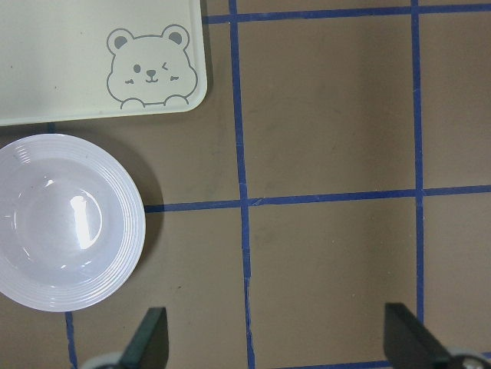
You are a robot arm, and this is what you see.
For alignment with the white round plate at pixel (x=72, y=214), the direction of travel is left.
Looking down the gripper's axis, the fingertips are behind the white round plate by 31 cm.
